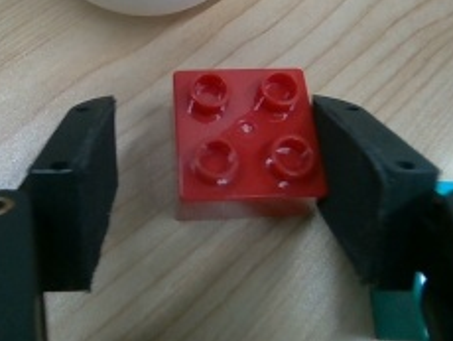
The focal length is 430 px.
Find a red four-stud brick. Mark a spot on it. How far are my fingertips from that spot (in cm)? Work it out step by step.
Where the fingertips would meet: pixel (208, 135), depth ≈ 11.4 cm
Red four-stud brick: pixel (247, 136), depth ≈ 8.3 cm
Ahead = object depth - fingertip depth = 8.3 - 11.4 = -3.1 cm
Right of the fingertips ≈ 0.5 cm
Down from the fingertips ≈ -0.2 cm
Distance = sqrt(ahead^2 + right^2 + down^2) = sqrt((-3.1)^2 + 0.5^2 + (-0.2)^2) = 3.1 cm
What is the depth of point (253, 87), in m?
0.087
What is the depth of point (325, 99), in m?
0.087
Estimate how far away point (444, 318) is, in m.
0.063
